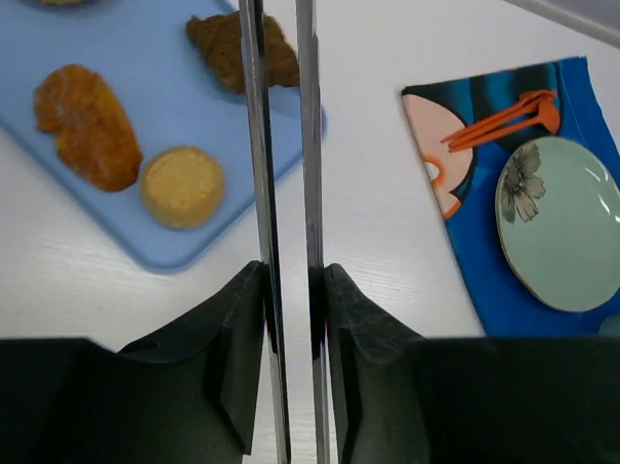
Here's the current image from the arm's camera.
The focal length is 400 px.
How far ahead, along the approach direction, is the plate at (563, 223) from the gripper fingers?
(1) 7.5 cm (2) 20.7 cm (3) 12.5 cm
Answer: (2) 20.7 cm
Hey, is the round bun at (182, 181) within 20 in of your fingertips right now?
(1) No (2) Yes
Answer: (2) Yes
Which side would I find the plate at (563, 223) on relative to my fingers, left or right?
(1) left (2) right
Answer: (2) right
